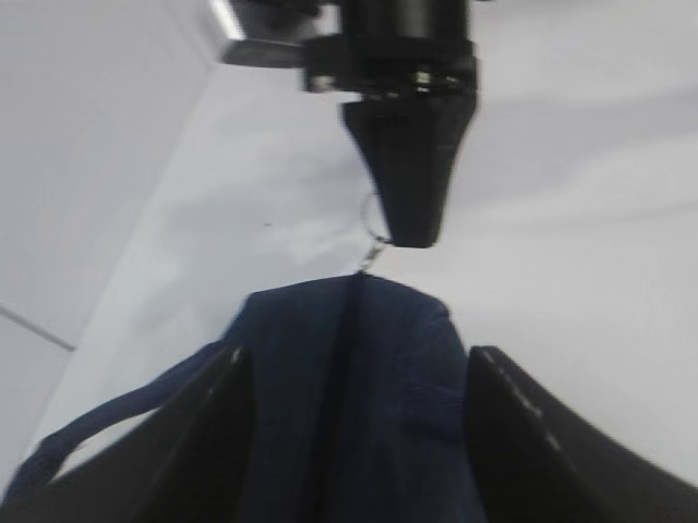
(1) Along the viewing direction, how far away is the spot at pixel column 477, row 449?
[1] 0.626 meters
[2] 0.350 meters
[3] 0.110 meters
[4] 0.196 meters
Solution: [3] 0.110 meters
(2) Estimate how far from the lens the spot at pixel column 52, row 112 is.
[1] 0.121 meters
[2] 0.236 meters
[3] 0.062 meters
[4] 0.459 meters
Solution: [4] 0.459 meters
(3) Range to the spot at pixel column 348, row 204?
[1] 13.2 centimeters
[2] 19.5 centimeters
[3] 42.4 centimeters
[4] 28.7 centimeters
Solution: [3] 42.4 centimeters
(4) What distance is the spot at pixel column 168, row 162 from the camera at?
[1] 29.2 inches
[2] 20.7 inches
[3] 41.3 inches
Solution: [2] 20.7 inches
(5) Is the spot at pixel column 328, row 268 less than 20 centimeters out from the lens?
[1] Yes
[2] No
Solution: [2] No
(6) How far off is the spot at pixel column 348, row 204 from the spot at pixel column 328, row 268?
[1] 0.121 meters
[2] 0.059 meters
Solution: [2] 0.059 meters
